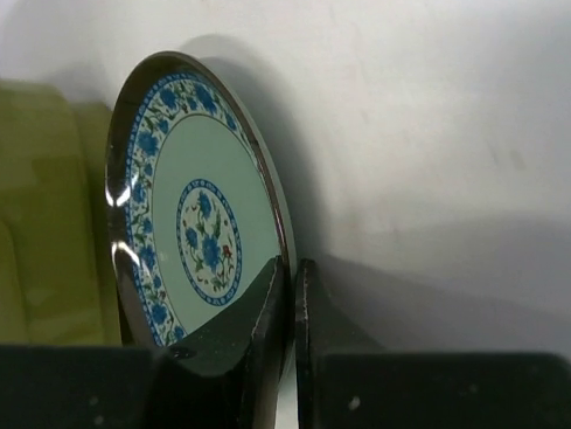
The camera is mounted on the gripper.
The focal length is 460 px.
the depth at the small round teal plate at [201, 237], in millimetres? About 194 millimetres
Which lies at the greater depth: the surface at [241, 289] or the surface at [460, 90]? The surface at [241, 289]
is the surface at [193, 302] more distant from the lens than the surface at [370, 85]
Reply YES or NO. YES
farther from camera: the surface at [496, 196] or the surface at [373, 29]? The surface at [373, 29]
At what distance from the camera does the surface at [502, 181] appear, in millimetres? About 93 millimetres
Determine the distance from the surface at [241, 289] to the small round teal plate at [201, 237]. I need it in millimetres. About 33 millimetres
how far away is the surface at [502, 181] from the surface at [496, 196]
I need it in millimetres. About 3 millimetres
